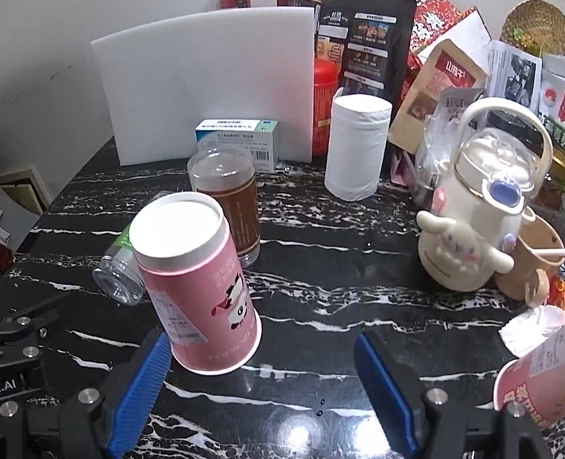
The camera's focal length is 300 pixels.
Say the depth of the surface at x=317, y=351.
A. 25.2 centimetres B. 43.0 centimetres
A
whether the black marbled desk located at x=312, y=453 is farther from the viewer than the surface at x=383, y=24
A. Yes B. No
B
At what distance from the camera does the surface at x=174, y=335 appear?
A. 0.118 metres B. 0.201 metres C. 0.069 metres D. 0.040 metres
B
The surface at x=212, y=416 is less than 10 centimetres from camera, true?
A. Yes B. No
B
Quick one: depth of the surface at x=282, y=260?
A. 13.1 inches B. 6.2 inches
A
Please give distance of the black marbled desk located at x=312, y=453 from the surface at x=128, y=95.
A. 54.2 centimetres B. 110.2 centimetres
A
